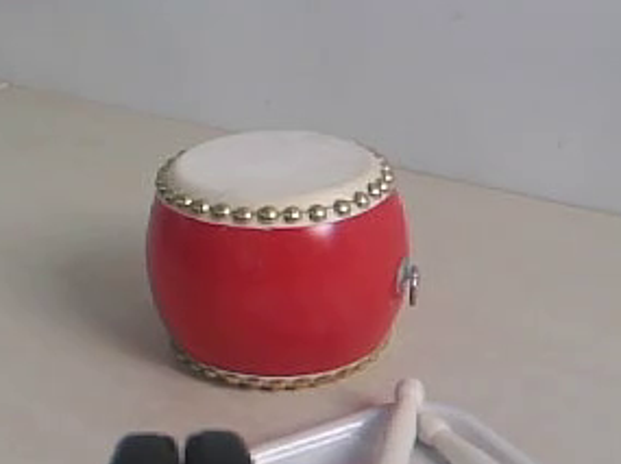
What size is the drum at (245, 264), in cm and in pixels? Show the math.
Actual size ≈ 13.4 cm
Edges: (150, 282), (407, 235)
Size in pixels = √((407 - 150)² + (282 - 235)²) = 261 px
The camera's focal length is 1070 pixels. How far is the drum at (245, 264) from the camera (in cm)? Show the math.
Distance = focal length × actual size / size in pixels = 1070 × 13.4 / 261 = 54.9 cm
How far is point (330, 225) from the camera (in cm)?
51.4
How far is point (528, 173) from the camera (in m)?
0.763
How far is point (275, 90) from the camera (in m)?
0.903
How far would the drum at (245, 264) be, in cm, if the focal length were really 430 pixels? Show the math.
Distance = focal length × actual size / size in pixels = 430 × 13.4 / 261 = 22.1 cm
